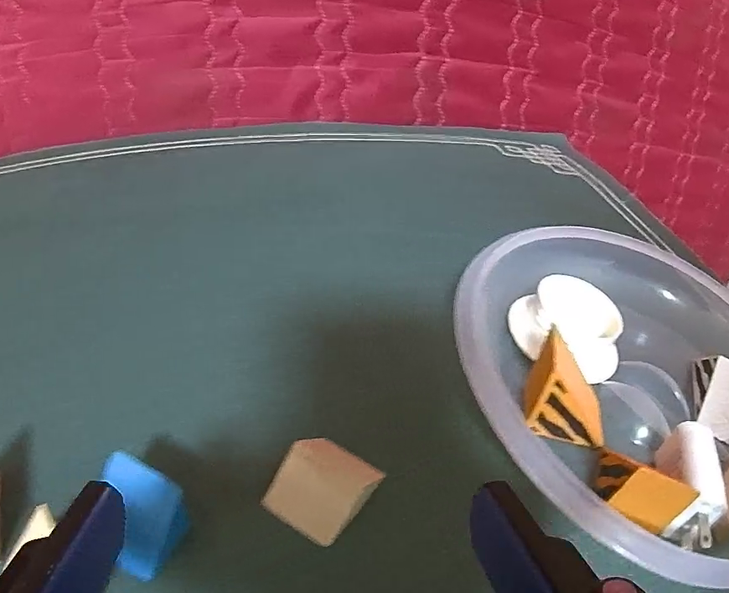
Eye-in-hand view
Which of the point at 378,202 and the point at 382,153 is at the front, depth-wise?
The point at 378,202.
Looking at this photo, what's the depth of the point at 522,392?
231 mm.
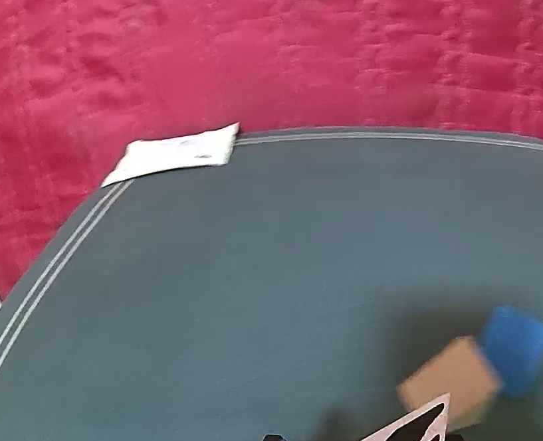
Which of the point at 397,142 and the point at 123,260 is at the front, depth-wise?
The point at 123,260.
Looking at this photo, what's the depth of the point at 512,236?
262 mm.
